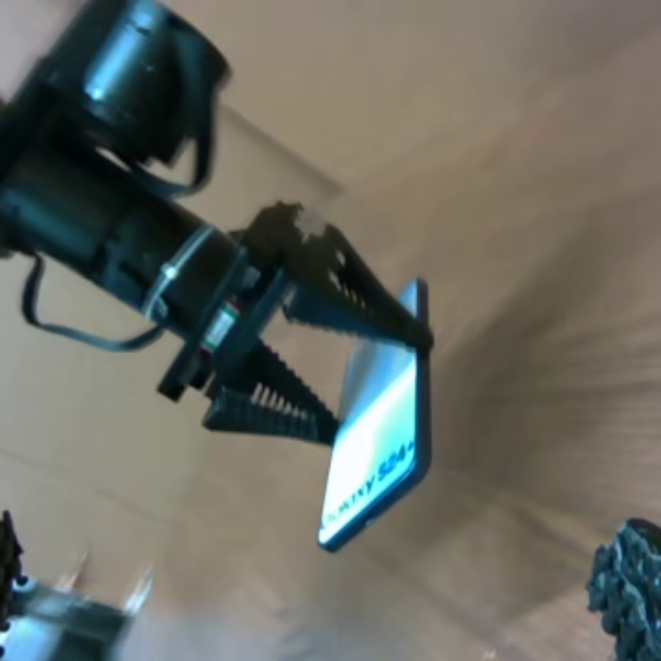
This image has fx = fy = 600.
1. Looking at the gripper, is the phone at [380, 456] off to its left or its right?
My answer: right.
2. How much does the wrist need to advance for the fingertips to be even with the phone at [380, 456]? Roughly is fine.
14 cm or so.
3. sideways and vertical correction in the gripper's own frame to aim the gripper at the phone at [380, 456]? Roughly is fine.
Shift 2 cm right and 8 cm down.
